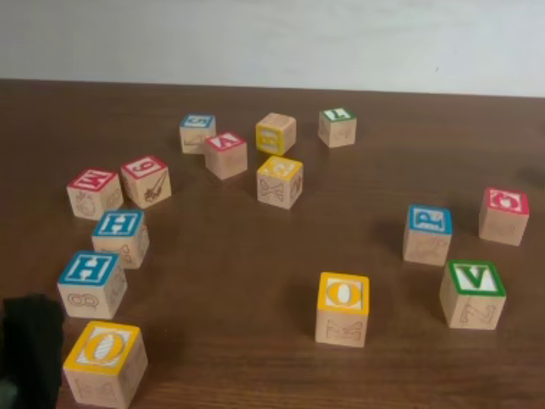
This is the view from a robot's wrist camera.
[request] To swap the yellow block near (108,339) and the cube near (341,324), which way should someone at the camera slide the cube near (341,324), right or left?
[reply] left
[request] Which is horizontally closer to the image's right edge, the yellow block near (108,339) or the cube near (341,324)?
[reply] the cube
